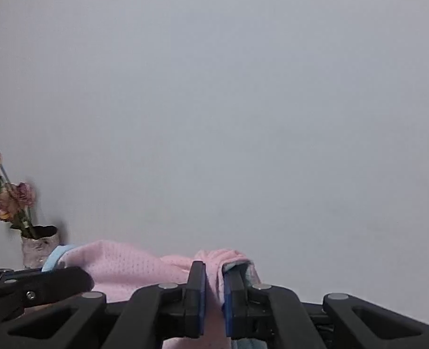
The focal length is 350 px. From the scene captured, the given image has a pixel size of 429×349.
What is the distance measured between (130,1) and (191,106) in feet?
1.10

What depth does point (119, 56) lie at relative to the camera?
81.7 cm

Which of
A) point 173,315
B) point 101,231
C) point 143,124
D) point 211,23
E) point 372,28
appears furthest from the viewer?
point 101,231

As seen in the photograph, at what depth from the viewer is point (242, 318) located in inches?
3.69

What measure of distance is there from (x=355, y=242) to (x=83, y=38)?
0.84m

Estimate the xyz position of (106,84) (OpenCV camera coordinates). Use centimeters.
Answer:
(-27.5, -22.9, 84.7)

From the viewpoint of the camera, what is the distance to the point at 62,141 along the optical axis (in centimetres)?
95.9

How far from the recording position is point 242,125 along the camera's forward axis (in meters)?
0.68

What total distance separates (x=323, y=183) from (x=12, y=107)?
1.06 meters

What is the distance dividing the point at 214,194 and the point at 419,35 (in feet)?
1.65

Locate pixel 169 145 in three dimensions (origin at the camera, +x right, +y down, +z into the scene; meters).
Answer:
(-0.099, -0.064, 0.769)

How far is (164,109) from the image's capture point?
2.509 feet

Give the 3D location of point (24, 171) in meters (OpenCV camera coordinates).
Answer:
(-0.655, -0.014, 1.090)

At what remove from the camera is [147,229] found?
834 millimetres

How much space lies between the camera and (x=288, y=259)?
2.161ft

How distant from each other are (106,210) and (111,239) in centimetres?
7.7

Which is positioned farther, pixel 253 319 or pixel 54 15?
pixel 54 15

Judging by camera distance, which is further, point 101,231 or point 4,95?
point 4,95

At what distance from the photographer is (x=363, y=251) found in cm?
58.1

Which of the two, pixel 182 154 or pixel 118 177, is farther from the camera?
pixel 118 177

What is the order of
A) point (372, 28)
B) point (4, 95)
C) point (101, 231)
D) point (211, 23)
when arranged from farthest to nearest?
point (4, 95)
point (101, 231)
point (211, 23)
point (372, 28)

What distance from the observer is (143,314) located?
0.08 metres

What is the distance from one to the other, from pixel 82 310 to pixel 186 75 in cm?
69.1
